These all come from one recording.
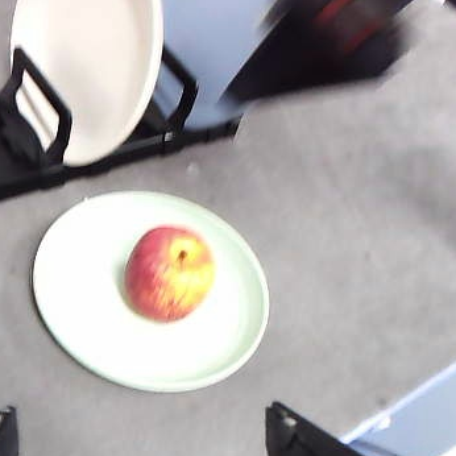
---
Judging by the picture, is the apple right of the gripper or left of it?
Right.
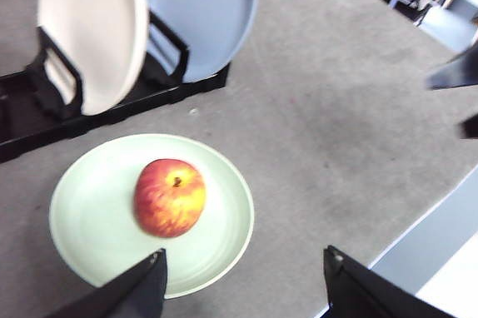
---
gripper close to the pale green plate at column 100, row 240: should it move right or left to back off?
Right.
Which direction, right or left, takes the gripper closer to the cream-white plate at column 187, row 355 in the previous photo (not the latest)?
Right.
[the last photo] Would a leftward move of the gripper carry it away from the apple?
No.
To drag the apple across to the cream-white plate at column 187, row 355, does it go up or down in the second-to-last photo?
Down.
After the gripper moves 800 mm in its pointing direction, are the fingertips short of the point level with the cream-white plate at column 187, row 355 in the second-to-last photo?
No.
